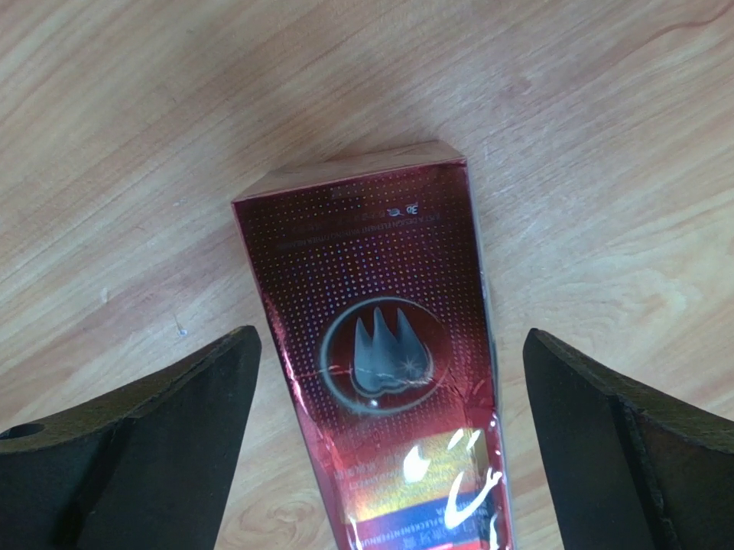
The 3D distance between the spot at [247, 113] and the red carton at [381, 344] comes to 0.079 m.
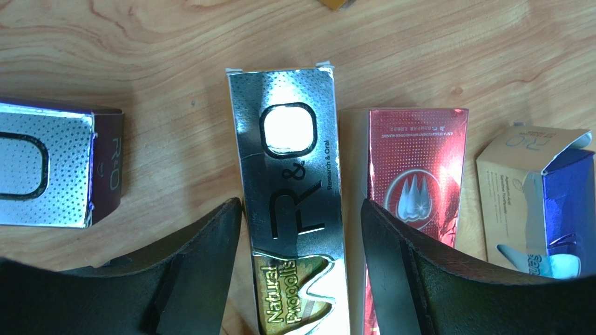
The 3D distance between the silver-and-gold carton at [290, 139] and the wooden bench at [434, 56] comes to 0.123 m.
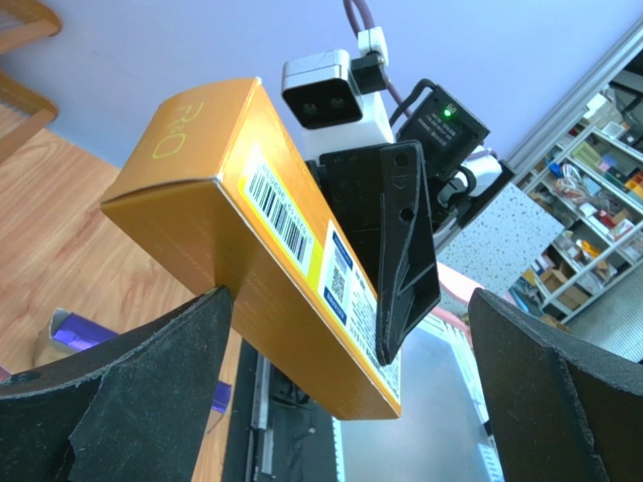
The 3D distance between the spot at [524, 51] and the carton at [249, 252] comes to 0.789 m.
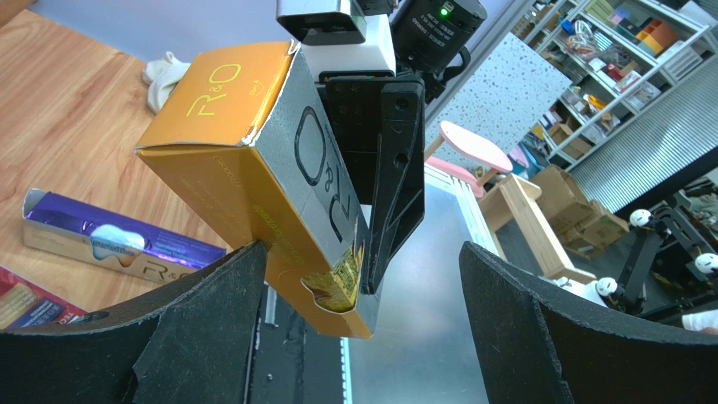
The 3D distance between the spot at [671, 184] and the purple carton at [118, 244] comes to 4.557 m.
